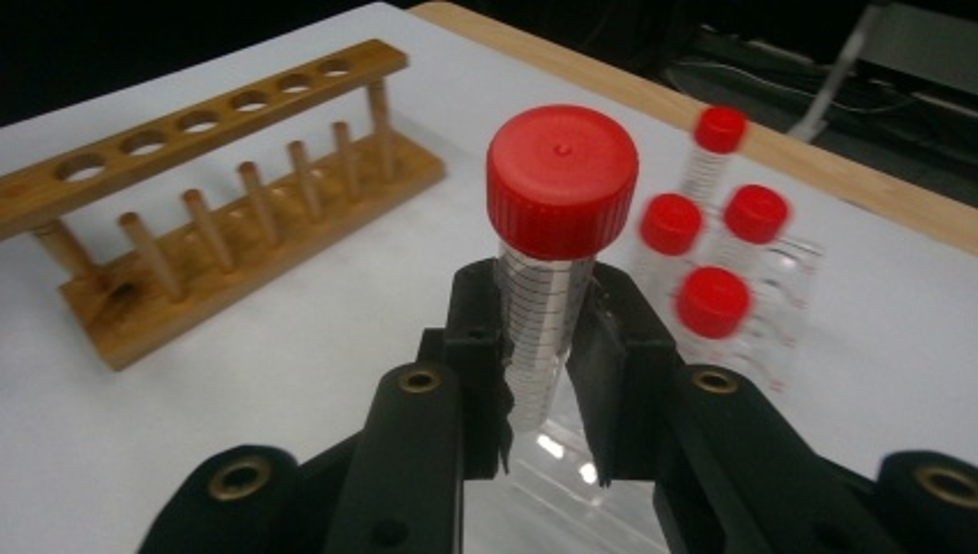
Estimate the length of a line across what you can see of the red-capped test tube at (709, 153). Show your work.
Actual size ≈ 1.6 cm
Edges: (695, 146), (728, 163)
Size in the image = √((728 - 695)² + (163 - 146)²) = 37 px
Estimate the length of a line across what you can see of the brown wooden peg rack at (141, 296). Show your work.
Actual size ≈ 22.7 cm
Edges: (67, 270), (410, 141)
Size in the image = √((410 - 67)² + (270 - 141)²) = 366 px
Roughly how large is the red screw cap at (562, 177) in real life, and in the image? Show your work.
Actual size ≈ 1.7 cm
Edges: (562, 107), (562, 257)
Size in the image = 257 - 107 = 150 px
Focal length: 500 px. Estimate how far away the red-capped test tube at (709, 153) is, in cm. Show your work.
Depth = focal length · actual size / size in the image = 500 · 1.6 / 37 = 21.6 cm
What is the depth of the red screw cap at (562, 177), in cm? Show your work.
Depth = focal length · actual size / size in the image = 500 · 1.7 / 150 = 5.7 cm
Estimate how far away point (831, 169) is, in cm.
43.9
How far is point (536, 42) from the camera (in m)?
0.59
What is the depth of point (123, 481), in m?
0.23
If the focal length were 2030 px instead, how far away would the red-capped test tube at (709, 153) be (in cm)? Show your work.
Depth = focal length · actual size / size in the image = 2030 · 1.6 / 37 = 87.8 cm
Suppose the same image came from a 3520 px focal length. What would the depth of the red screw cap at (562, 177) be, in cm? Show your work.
Depth = focal length · actual size / size in the image = 3520 · 1.7 / 150 = 39.9 cm
